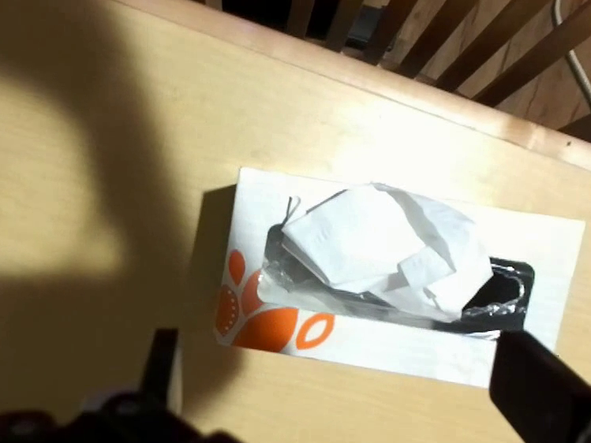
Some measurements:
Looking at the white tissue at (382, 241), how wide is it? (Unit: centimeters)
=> Around 6.4 centimetres
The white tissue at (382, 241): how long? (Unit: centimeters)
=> Around 12.2 centimetres
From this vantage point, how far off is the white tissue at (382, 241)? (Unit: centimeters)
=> Around 34.2 centimetres
